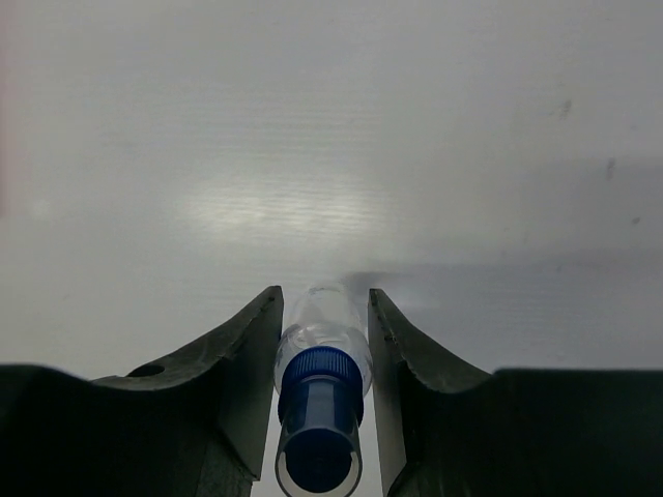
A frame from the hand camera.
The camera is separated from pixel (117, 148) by 26 cm.
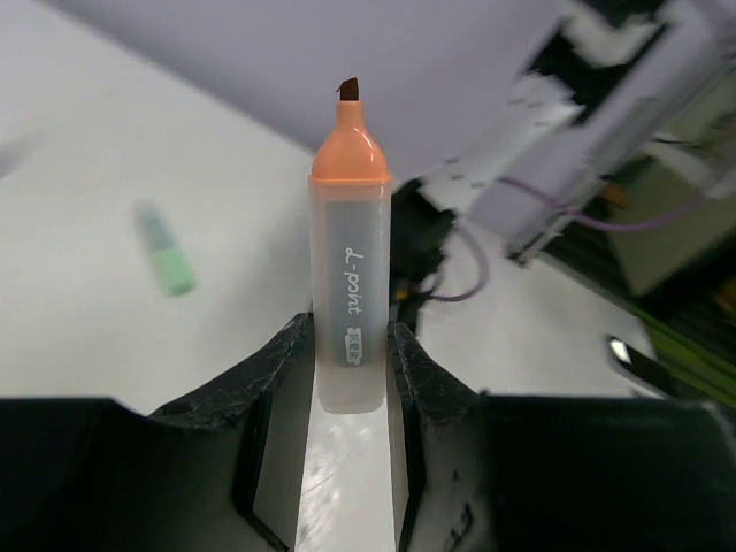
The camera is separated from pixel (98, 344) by 36 cm.
